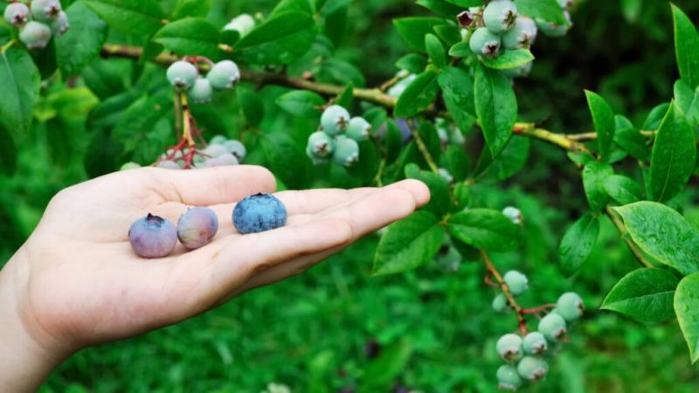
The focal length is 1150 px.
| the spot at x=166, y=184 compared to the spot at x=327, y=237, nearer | The spot at x=327, y=237. |
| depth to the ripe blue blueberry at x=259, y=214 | 18.1 in. |
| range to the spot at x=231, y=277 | 16.4 in. |
